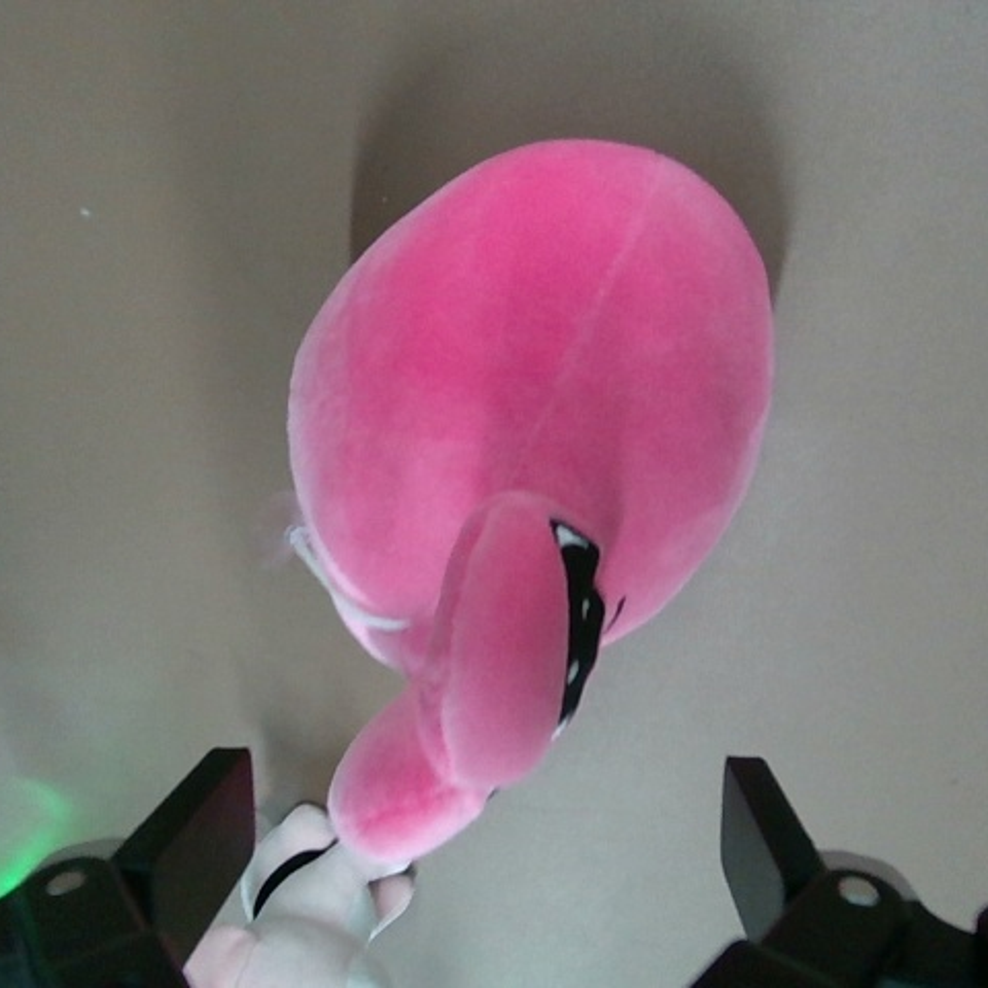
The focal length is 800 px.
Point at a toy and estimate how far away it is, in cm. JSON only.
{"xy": [534, 433], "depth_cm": 19.0}
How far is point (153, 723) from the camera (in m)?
0.542
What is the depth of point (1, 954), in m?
0.099
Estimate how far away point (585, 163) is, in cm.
20.2
